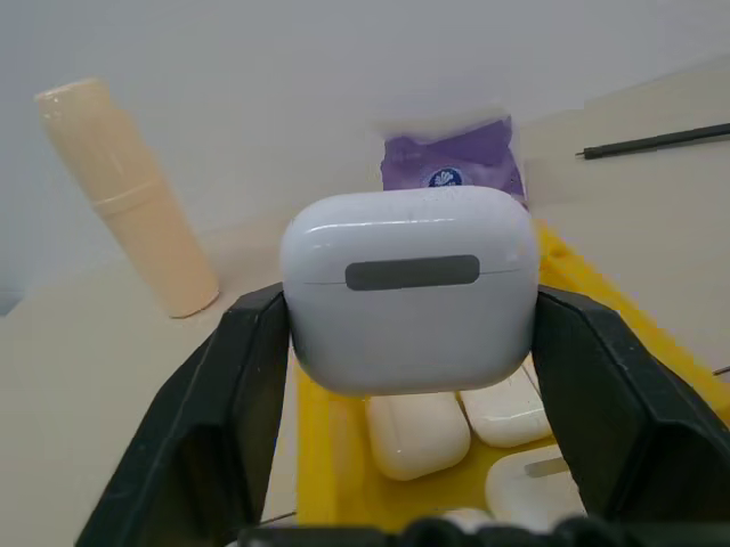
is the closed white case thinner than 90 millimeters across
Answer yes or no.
yes
